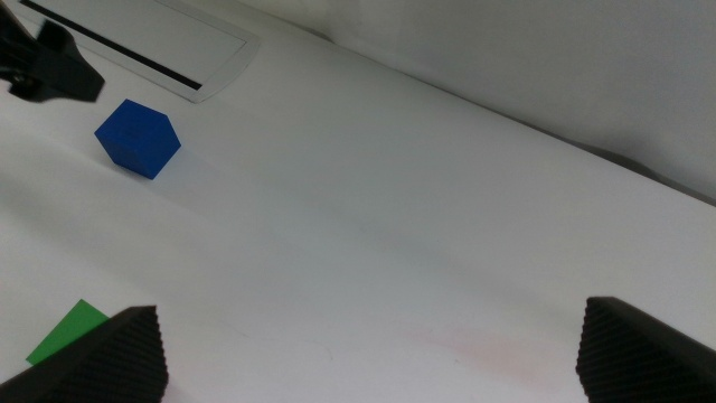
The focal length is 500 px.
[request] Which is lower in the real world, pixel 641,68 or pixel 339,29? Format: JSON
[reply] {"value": "pixel 339,29"}
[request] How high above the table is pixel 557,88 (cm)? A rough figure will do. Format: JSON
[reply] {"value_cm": 6}
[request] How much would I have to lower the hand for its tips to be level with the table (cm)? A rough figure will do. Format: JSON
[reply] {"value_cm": 32}
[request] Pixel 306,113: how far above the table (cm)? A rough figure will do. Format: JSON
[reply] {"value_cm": 0}
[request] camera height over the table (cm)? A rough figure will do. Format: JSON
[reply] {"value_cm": 44}
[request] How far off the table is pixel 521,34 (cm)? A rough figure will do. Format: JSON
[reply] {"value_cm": 10}
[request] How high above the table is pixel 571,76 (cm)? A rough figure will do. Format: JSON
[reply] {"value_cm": 8}
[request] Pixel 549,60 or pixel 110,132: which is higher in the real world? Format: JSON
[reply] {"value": "pixel 549,60"}
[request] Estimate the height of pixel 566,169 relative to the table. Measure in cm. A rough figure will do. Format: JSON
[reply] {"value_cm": 0}
